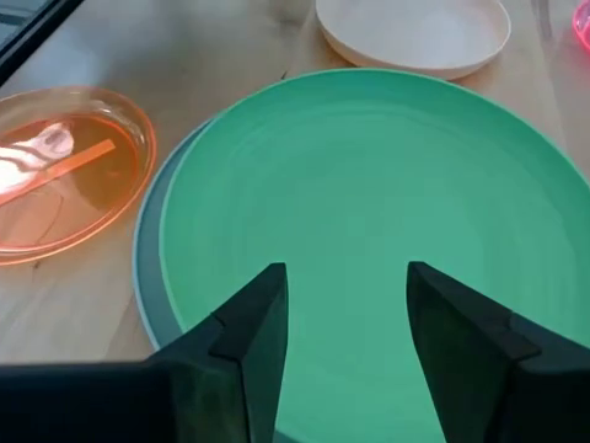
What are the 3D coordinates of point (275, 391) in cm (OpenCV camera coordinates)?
(-0.4, 3.8, 8.9)

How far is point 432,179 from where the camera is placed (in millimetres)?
270

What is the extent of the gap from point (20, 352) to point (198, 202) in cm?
12.2

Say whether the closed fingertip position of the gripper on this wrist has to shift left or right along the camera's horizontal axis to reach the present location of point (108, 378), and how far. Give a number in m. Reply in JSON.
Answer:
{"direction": "left", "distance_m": 0.030}

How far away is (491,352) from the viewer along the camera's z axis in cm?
6.3

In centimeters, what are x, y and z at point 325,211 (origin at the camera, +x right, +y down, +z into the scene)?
(2.0, -0.7, 25.7)

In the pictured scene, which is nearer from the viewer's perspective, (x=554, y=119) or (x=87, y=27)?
(x=554, y=119)

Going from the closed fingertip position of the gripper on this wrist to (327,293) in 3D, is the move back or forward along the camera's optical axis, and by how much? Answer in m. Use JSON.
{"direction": "forward", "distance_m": 0.117}

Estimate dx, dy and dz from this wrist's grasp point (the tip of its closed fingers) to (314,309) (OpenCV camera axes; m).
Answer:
(-0.003, 0.029, 0.111)

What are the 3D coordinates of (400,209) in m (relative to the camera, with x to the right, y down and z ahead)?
(0.069, -0.008, 0.258)

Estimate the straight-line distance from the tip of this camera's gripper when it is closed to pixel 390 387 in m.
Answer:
0.113

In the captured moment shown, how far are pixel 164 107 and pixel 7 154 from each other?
115 millimetres

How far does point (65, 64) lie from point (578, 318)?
0.424 metres

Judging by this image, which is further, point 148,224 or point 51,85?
point 51,85

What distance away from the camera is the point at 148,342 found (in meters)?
0.217

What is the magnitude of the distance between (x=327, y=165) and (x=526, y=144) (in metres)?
0.133

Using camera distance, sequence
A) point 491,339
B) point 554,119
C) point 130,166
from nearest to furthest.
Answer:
point 491,339, point 130,166, point 554,119

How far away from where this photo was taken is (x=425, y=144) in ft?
0.928

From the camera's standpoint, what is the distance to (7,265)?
0.795ft

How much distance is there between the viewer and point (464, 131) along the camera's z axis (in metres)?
0.282

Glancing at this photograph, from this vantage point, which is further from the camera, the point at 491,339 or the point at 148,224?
the point at 148,224

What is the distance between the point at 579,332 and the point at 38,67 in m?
0.443

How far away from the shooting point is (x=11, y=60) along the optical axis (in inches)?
13.87

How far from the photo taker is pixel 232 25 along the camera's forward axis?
395mm

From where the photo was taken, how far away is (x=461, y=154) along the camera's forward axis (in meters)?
0.276

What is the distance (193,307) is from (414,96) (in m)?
0.212

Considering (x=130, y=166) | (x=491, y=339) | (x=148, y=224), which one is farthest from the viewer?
(x=130, y=166)
